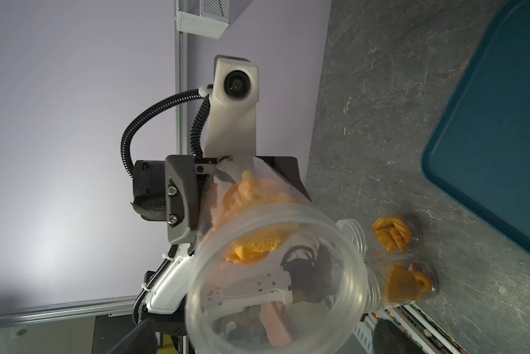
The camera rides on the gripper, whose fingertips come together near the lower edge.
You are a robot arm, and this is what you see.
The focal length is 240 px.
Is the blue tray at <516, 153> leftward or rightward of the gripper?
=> Confirmed: right.
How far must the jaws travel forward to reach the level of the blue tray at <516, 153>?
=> 20.5 cm in the pointing direction.
